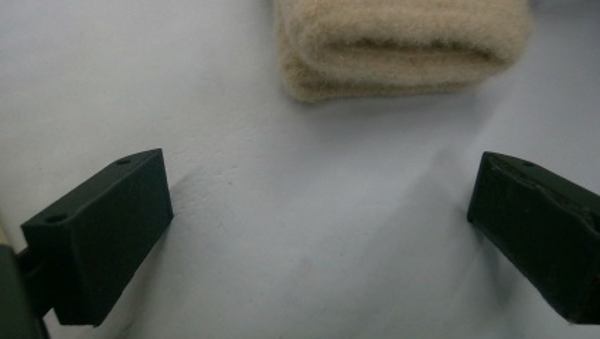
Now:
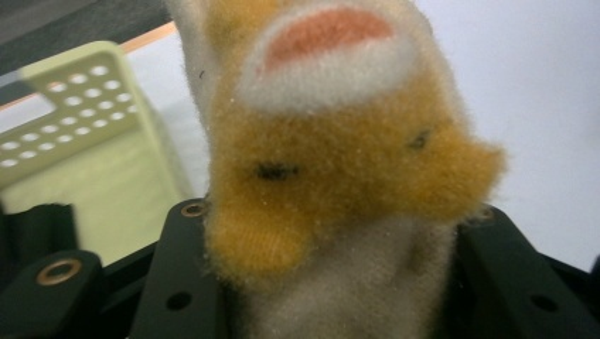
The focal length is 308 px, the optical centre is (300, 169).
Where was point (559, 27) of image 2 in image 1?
out of view
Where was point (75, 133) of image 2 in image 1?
out of view
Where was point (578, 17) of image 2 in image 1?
out of view
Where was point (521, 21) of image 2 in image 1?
out of view
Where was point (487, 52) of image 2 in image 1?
out of view
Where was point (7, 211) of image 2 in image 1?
out of view
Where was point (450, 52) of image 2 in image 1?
out of view
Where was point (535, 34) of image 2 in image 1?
out of view
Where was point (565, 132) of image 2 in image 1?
out of view
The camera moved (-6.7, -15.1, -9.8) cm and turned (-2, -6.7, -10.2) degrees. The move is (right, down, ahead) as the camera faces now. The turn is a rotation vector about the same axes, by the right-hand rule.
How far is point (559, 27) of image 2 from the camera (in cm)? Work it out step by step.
Same point in image 1: out of view, so can't triangulate
Depth ≈ 31.2 cm
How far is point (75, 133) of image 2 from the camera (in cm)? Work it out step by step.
Same point in image 1: out of view, so can't triangulate
Depth ≈ 24.9 cm
